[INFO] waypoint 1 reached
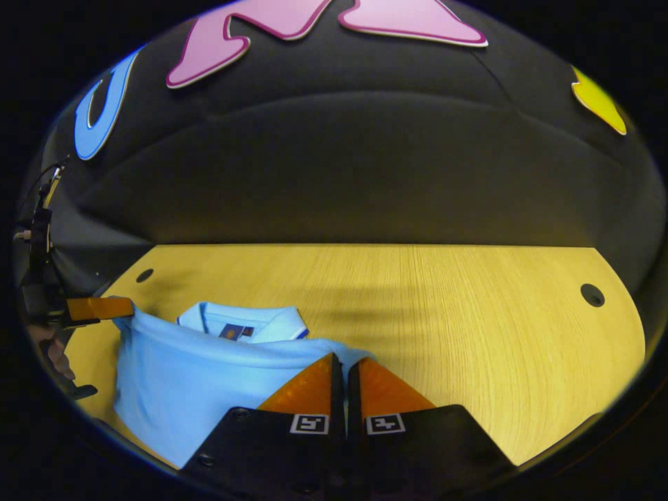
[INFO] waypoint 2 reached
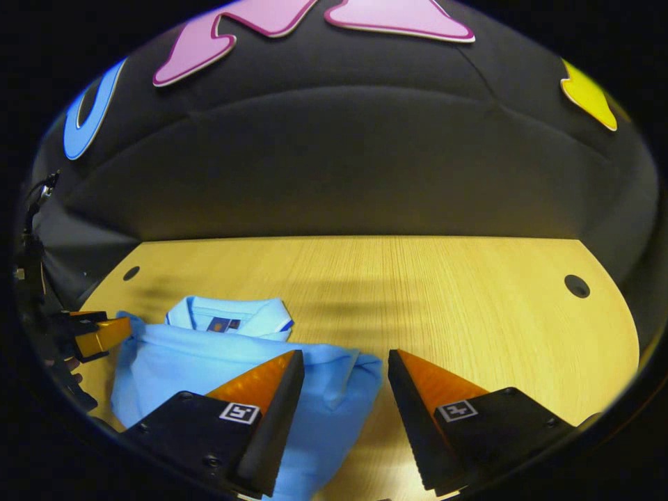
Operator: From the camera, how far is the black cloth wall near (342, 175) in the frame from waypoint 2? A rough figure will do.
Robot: 24 cm
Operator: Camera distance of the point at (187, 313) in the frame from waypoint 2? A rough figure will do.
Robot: 22 cm
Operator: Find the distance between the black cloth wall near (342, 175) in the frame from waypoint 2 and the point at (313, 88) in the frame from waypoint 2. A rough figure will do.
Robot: 12 cm
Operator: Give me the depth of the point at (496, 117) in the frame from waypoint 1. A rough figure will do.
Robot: 14 cm
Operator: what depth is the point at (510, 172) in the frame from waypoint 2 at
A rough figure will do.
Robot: 19 cm
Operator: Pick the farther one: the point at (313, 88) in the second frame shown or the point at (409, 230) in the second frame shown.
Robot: The point at (409, 230) in the second frame shown
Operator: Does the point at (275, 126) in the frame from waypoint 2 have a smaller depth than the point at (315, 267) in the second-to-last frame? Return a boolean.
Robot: True
